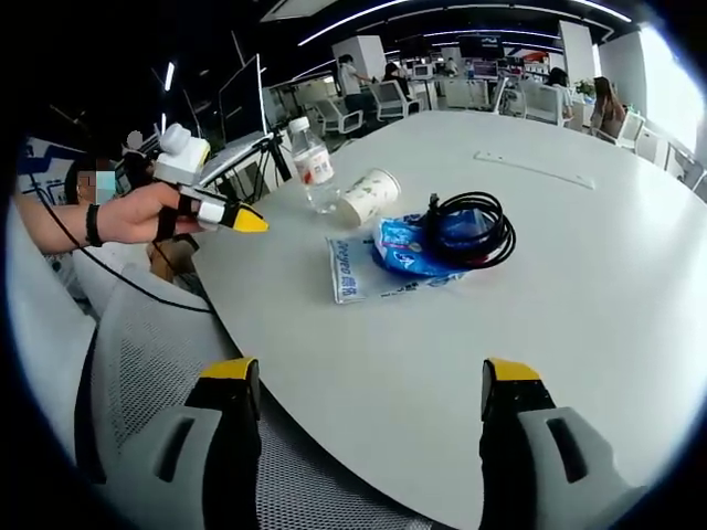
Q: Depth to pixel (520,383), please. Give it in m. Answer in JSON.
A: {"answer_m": 0.070}
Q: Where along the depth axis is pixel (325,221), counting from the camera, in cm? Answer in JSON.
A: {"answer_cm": 39.1}
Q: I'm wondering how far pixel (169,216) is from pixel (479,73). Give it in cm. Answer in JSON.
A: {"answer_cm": 351.6}
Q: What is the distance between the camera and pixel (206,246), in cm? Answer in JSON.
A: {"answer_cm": 46.6}
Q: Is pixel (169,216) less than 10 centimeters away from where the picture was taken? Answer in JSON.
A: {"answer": false}
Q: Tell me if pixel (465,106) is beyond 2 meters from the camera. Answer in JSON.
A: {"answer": true}
